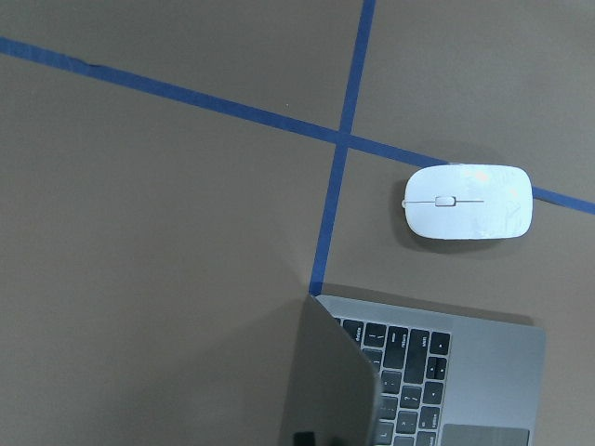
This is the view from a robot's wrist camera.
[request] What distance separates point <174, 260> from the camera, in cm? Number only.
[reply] 29.4
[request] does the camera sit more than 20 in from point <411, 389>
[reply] no
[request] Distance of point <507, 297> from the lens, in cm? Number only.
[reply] 36.1
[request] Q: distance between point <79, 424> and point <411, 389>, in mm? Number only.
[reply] 229
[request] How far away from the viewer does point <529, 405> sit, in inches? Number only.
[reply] 13.8
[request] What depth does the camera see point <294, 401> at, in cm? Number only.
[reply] 29.5
